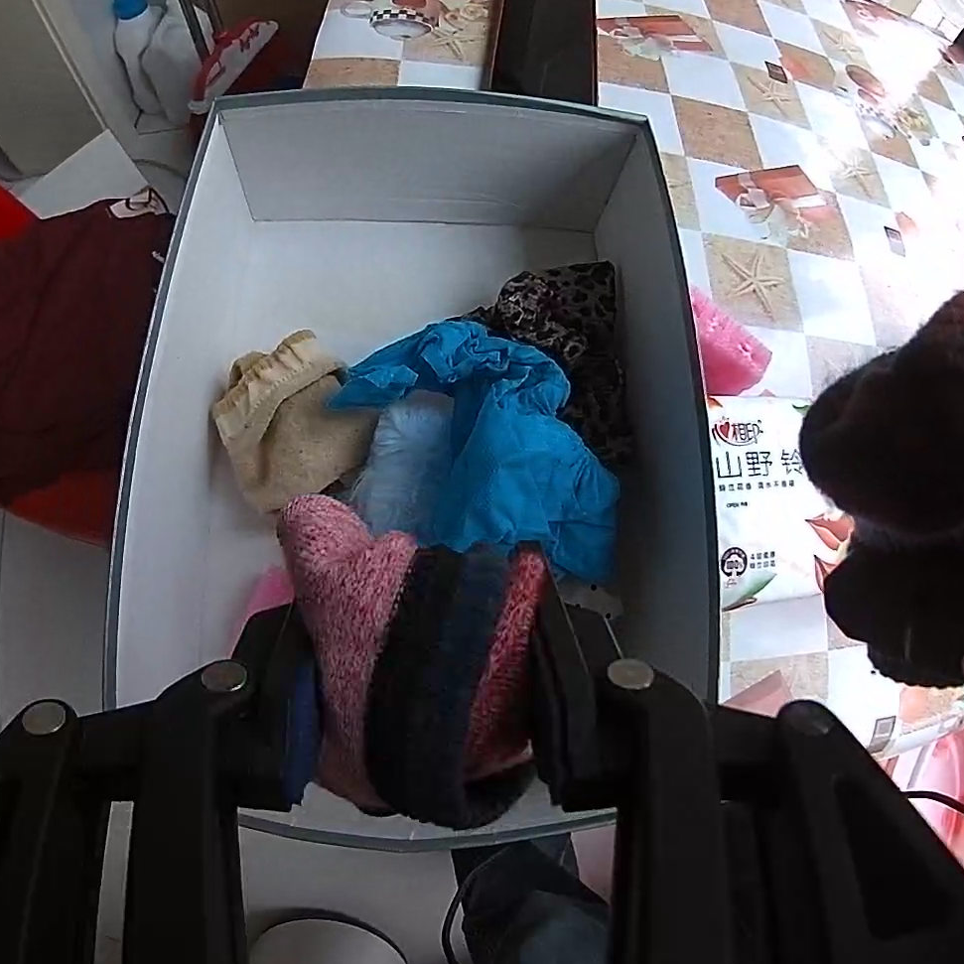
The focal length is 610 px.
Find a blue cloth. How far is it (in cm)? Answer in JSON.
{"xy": [524, 481], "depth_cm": 21.4}
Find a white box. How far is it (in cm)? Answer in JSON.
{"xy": [358, 215], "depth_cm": 32.7}
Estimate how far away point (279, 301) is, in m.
0.32
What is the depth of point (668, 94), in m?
0.38
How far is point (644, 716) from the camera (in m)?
0.07
